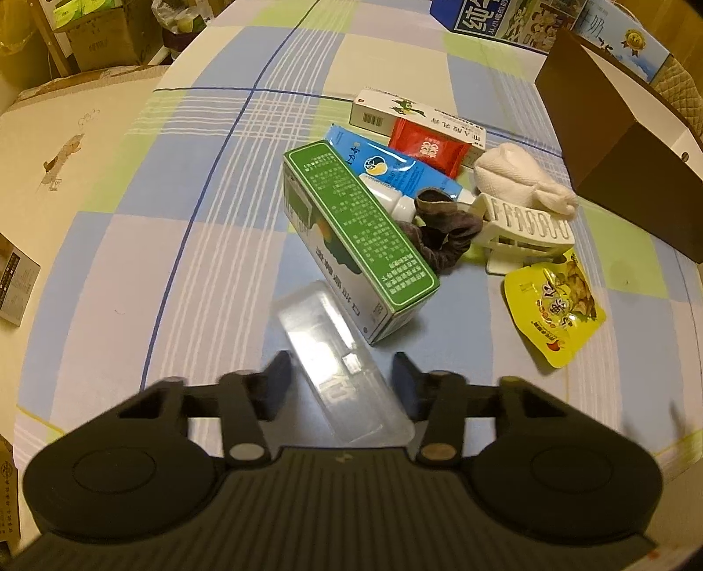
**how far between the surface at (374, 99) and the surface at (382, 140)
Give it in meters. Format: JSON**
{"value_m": 0.040}

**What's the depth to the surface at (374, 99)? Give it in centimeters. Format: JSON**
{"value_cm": 26.6}

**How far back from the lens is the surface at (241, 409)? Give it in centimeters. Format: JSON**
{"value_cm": 7.7}

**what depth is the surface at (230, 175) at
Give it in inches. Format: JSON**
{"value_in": 9.5}

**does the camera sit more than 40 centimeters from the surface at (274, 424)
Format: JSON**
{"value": false}

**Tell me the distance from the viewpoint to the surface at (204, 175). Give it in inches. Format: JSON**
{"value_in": 9.4}

